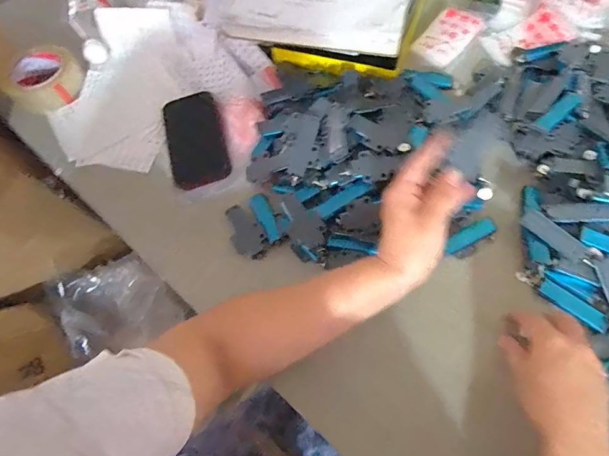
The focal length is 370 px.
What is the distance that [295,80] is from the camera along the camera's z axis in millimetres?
585

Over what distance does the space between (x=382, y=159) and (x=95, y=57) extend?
53.3 centimetres

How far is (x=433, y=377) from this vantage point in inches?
14.77

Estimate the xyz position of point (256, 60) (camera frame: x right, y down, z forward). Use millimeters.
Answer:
(-76, -270, 608)

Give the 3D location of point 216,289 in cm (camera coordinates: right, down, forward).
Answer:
(-10.8, 7.7, 46.8)

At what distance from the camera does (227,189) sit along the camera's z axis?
20.11 inches

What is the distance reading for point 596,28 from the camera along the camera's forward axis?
0.57m

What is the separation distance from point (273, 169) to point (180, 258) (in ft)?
0.55

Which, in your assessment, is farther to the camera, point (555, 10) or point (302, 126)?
point (555, 10)

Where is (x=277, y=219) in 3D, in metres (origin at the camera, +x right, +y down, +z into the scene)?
(-0.034, -0.011, 0.474)

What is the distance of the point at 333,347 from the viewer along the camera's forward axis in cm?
39.2

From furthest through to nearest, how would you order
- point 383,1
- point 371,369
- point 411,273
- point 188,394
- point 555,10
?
point 555,10, point 383,1, point 371,369, point 411,273, point 188,394

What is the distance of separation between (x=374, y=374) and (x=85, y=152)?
0.51 m

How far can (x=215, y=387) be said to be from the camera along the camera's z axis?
1.149ft

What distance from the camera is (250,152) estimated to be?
20.75 inches

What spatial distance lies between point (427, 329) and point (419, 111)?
30.0cm

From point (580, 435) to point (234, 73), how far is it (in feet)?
2.09

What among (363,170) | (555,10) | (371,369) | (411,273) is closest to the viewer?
(411,273)

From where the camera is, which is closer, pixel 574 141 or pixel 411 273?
pixel 411 273

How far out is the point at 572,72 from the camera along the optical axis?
0.51 m

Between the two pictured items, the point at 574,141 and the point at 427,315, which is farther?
the point at 574,141

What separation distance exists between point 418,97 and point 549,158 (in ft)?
0.63

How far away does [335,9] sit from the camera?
0.48 metres
